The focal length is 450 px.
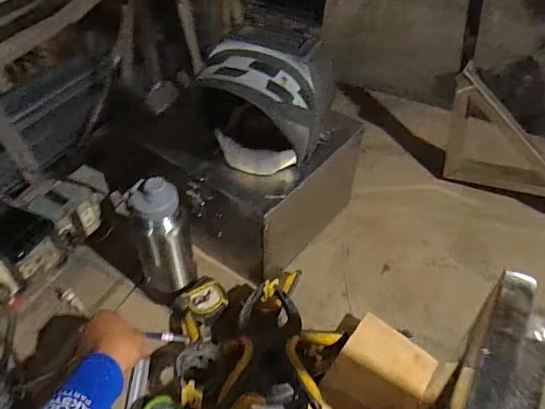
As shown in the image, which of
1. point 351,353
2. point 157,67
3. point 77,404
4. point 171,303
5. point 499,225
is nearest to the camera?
point 77,404

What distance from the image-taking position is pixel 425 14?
1656 mm

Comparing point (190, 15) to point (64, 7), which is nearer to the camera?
point (64, 7)

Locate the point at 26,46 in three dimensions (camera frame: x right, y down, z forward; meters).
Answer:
(-0.599, -0.385, 1.079)

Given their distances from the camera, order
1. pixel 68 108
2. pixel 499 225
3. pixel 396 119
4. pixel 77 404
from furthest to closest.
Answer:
pixel 68 108, pixel 396 119, pixel 499 225, pixel 77 404

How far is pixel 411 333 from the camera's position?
765 mm

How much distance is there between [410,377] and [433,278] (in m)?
0.227

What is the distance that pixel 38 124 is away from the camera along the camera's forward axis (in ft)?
4.958

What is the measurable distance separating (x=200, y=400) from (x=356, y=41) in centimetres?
163.7

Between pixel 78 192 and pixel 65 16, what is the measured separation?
0.619m

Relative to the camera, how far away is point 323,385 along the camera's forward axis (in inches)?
26.57

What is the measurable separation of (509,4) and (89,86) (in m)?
1.467

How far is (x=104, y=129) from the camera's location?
4.811ft

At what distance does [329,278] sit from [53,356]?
50.0 cm

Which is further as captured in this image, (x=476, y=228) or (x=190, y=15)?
(x=190, y=15)

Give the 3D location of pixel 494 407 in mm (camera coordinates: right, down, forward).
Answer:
(146, 133, 302)

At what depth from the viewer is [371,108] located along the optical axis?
4.134 feet

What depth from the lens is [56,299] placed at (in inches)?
32.10

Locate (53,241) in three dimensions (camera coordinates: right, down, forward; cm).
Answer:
(-35.7, 6.1, 72.2)

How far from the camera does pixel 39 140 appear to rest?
4.909ft

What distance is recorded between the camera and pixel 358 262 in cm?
88.0

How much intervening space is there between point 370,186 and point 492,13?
92.4 cm

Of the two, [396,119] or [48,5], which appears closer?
[48,5]
